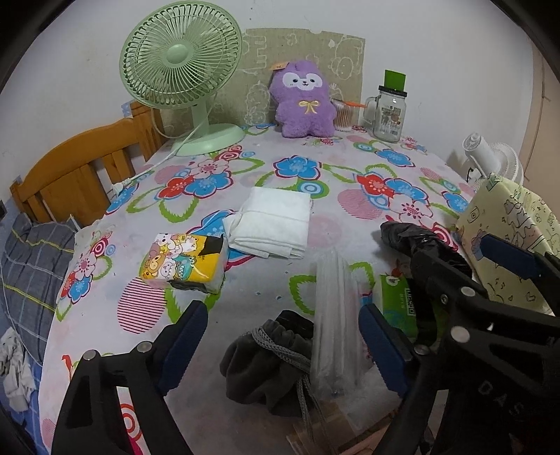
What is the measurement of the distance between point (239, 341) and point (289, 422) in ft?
0.217

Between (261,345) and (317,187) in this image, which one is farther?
(317,187)

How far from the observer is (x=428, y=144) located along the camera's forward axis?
0.591m

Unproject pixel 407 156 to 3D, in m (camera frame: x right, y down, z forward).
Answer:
(0.273, -0.192, 0.386)

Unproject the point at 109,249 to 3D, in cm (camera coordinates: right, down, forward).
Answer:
(-21.9, 0.5, 20.8)

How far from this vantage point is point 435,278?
0.085 m

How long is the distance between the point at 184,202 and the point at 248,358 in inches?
8.99

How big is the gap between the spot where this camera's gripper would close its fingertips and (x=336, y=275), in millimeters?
42

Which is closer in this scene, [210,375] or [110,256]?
[210,375]

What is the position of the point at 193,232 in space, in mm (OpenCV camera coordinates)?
(-99, -14, 226)

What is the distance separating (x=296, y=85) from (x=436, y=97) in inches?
20.46

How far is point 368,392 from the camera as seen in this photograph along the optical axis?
104mm

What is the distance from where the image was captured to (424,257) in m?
0.099

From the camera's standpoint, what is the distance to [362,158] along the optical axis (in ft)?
1.176

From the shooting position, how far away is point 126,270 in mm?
187

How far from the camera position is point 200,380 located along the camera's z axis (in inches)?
4.80

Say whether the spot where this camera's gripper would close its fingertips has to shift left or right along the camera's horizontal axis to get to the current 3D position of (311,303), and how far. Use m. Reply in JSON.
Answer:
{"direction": "right", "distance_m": 0.023}

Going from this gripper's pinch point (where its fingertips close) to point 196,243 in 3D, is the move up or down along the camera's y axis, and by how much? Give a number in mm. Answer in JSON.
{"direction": "up", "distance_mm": 36}

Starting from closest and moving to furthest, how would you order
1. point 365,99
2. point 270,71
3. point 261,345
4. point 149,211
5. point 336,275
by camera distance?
1. point 261,345
2. point 336,275
3. point 149,211
4. point 270,71
5. point 365,99

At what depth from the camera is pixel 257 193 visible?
0.743ft

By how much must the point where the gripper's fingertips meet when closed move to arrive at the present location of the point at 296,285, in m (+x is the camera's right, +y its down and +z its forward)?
(0.012, 0.000, 0.048)

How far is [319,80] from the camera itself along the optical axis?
1.273 feet

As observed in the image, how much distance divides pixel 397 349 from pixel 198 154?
443 millimetres

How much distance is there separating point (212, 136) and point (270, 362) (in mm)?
446

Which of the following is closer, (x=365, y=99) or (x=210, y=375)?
(x=210, y=375)

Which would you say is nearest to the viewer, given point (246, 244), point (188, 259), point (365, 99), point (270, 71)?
point (188, 259)

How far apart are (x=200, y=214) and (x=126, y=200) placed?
6.51 inches
